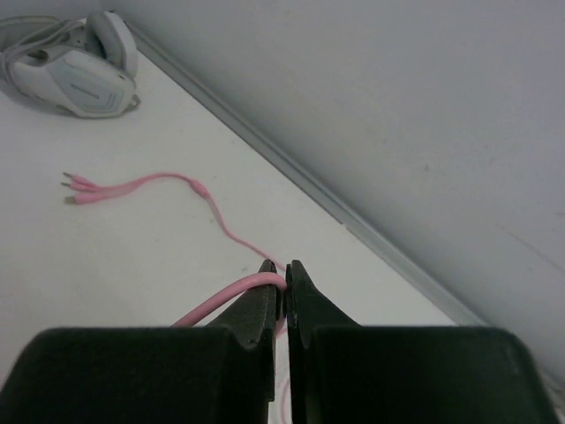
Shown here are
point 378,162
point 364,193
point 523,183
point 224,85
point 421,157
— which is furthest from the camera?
point 224,85

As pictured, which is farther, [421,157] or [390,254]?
[390,254]

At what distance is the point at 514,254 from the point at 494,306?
0.124 m

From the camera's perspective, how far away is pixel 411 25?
0.441 m

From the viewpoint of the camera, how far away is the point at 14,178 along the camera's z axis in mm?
458

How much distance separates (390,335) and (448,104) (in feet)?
1.676

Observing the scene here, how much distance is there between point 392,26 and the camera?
0.454m

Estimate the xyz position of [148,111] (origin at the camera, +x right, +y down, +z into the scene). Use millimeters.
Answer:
(-235, -175, 588)

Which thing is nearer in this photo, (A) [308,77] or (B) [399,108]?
(B) [399,108]

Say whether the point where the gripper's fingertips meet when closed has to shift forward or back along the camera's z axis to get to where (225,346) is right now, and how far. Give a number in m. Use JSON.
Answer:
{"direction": "back", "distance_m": 0.111}

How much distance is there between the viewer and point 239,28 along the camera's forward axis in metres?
0.590

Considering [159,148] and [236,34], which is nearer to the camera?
[159,148]

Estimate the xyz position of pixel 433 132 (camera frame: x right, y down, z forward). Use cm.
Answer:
(21.3, -12.0, 50.3)

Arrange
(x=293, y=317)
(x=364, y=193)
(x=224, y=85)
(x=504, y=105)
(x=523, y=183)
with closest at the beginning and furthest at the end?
(x=293, y=317)
(x=504, y=105)
(x=523, y=183)
(x=364, y=193)
(x=224, y=85)

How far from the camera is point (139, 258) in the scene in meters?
0.459

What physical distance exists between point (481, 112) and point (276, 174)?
12.73 inches

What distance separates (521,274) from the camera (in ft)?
1.795

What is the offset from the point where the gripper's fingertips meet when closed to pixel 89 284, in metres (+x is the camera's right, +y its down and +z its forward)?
(-0.240, 0.063, 0.274)

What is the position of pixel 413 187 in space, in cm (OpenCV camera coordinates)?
(21.0, -4.4, 57.4)

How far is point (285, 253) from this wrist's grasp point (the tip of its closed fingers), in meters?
0.389

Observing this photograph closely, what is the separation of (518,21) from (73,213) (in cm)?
58.8

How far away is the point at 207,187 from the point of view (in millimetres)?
549

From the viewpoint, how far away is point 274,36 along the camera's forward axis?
0.561 m

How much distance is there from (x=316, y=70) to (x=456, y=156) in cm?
25.4

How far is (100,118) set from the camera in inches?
21.64

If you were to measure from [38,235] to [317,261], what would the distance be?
0.382 m

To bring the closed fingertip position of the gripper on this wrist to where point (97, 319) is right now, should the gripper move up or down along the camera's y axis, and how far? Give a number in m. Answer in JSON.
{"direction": "down", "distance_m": 0.101}
